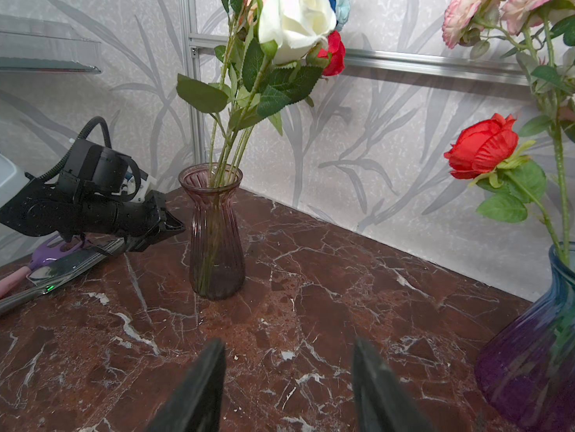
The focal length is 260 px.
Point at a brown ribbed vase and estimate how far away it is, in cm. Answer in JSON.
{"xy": [217, 238], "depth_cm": 43.6}
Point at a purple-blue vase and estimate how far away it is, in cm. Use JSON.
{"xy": [569, 353], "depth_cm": 29.6}
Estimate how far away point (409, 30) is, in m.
0.519
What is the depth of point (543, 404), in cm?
31.9
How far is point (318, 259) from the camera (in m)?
0.597
